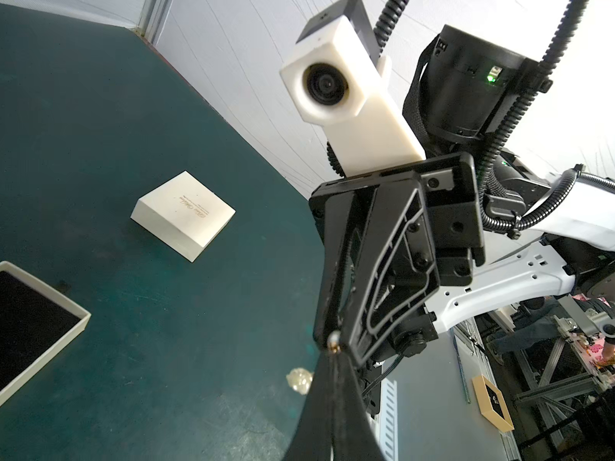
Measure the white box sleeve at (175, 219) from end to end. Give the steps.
Real size ≈ 9.6 cm
Opposite edges: (160, 239), (204, 185)
Size in pixels = sqrt((204 - 160)^2 + (239 - 185)^2) = 70 px
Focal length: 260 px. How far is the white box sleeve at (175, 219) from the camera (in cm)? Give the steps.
Distance from the camera = focal length * real size / size in pixels = 260 * 9.6 / 70 = 35.7 cm
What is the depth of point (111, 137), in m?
0.372
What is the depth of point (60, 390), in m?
0.207
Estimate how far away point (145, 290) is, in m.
0.289
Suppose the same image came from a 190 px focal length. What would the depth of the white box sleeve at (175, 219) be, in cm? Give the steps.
Distance from the camera = focal length * real size / size in pixels = 190 * 9.6 / 70 = 26.1 cm
